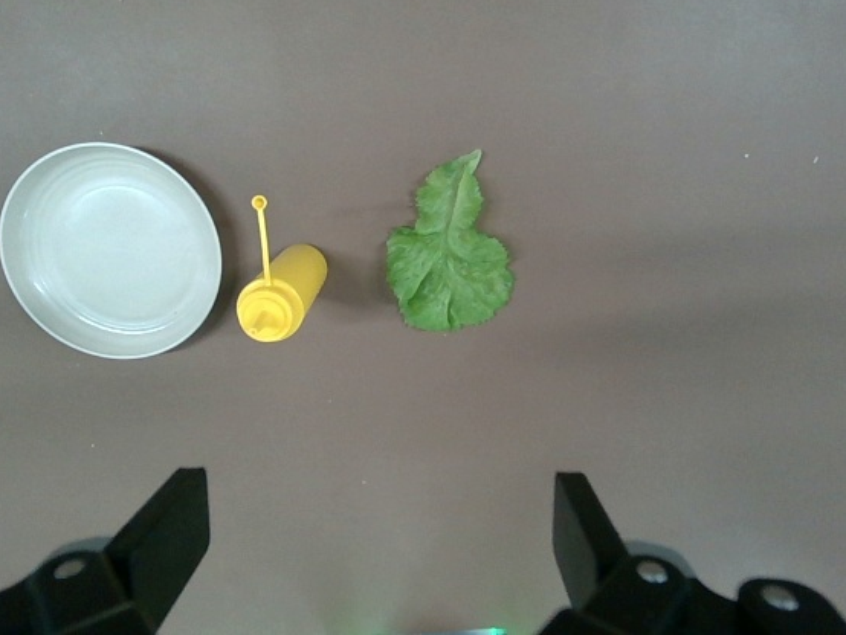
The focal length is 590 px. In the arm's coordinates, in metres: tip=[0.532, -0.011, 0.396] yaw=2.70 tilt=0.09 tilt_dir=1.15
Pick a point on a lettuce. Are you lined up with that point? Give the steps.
Lettuce: pixel (451, 258)
Going straight down, the gripper lands at: (408, 253)
Offset right in the picture ≈ 0.038 m
Offset up in the picture ≈ -0.006 m
Picture right, in the arm's axes = (cos(yaw), sin(yaw)) = (cos(2.70), sin(2.70)) = (-0.904, 0.427)
Picture up, in the arm's axes = (-sin(yaw), cos(yaw)) = (-0.427, -0.904)
Move = offset right × picture right + offset up × picture up = 0.038 × (-0.904, 0.427) + (-0.006) × (-0.427, -0.904) = (-0.032, 0.022) m
Goal = tip + move = (0.532, -0.011) + (-0.032, 0.022) = (0.500, 0.011) m
Distance to move = √((-0.032)² + 0.022²) = 0.039 m
Lined up (within 0.02 m)? 0.039 ≥ 0.02, so no
